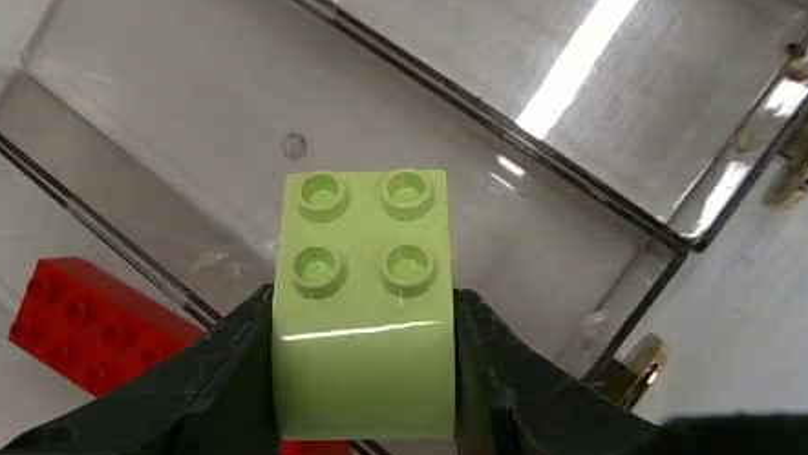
If columns are counted from the image's left edge, is the red rectangular brick at (99,328)'s column number minus the lime-yellow square plastic brick at (362,298)'s negative or positive?
negative
Knock the red rectangular brick at (99,328) into the lime-yellow square plastic brick at (362,298): which way does the lime-yellow square plastic brick at (362,298) go on camera, right or left?
right
